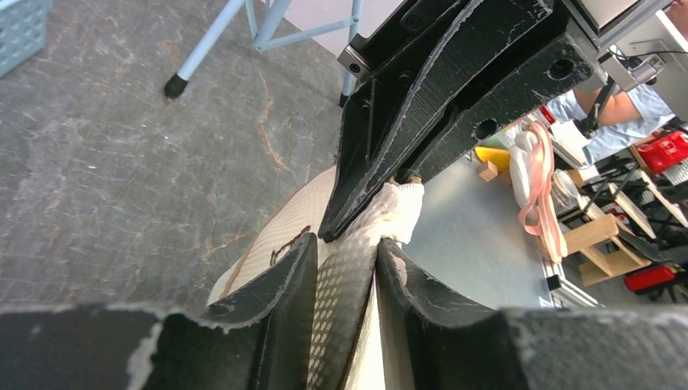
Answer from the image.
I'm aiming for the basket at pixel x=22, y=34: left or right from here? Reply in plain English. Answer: Should be left.
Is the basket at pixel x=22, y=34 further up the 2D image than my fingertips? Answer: Yes.
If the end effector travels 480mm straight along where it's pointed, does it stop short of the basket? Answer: no
